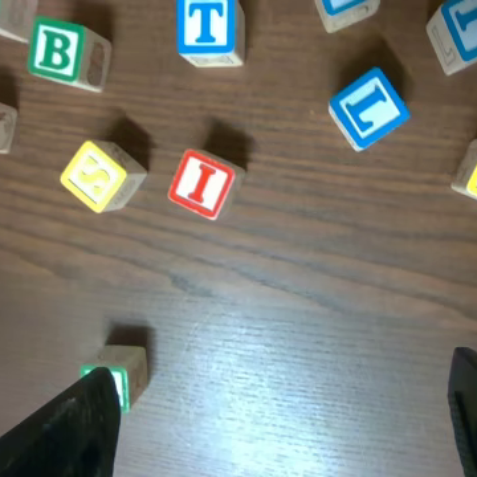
Tell me which is farther from the gripper's fingertips, the yellow-faced cube at [105, 176] or the red-lettered block at [208, 178].
Answer: yellow-faced cube
Which direction, right or left, would a robot push the red-lettered block at [208, 178] to get it to the blue-lettered cube at [370, 111]?
Answer: right
Should the gripper move down or up in the image to line up with the blue-lettered cube at [370, 111]?
Answer: up
Is a 11 cm forward movement of the gripper going to undershoot the blue-lettered cube at [370, 111] with the fingertips?
Answer: yes
